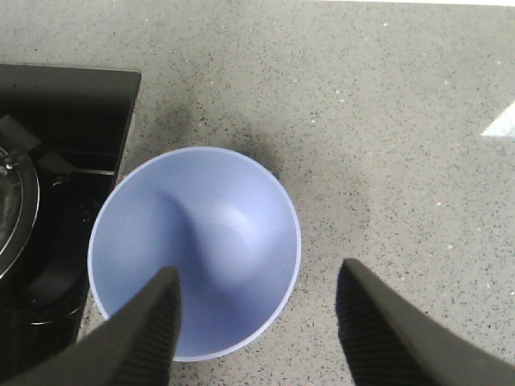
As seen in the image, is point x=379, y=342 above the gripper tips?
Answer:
No.
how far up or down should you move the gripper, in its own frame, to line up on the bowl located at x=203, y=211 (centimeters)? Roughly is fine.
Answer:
You'd move 7 cm down.
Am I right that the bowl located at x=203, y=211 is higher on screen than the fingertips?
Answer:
Yes.
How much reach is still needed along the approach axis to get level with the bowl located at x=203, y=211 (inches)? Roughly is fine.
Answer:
9 in.
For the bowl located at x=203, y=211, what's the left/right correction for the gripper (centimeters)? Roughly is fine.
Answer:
5 cm to the left or so.
